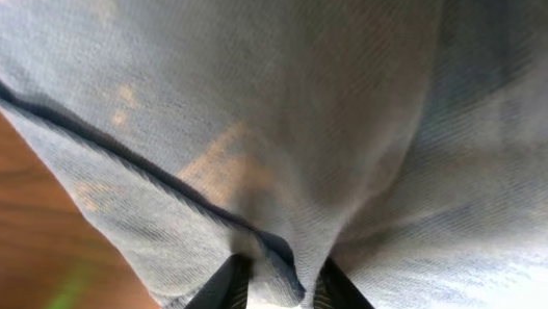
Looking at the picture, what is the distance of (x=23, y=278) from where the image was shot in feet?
0.429

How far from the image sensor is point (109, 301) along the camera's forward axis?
132 mm

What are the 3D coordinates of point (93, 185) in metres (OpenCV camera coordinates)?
(-0.047, 0.008, 0.088)

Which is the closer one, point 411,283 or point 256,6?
point 256,6

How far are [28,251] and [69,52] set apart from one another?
8.5 cm

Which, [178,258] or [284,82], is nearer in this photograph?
[284,82]

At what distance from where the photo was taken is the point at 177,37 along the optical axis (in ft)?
0.202

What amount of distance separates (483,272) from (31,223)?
0.133m

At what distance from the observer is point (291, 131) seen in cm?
7.0

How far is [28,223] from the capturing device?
0.105 metres

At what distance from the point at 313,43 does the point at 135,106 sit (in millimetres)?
41

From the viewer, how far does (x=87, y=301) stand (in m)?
0.135

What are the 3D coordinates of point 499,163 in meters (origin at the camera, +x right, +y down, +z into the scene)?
(0.047, 0.002, 0.068)

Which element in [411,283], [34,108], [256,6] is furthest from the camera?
[411,283]

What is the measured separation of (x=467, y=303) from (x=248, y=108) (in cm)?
8.9

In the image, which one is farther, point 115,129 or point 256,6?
point 115,129

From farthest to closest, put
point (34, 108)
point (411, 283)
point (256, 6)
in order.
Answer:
point (411, 283), point (34, 108), point (256, 6)

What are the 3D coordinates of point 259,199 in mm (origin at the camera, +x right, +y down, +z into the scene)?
(-4, 11, 83)

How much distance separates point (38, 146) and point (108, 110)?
0.022 meters

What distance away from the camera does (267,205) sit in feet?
0.274

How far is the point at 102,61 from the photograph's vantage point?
6.7cm

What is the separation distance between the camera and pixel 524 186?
7.0 cm
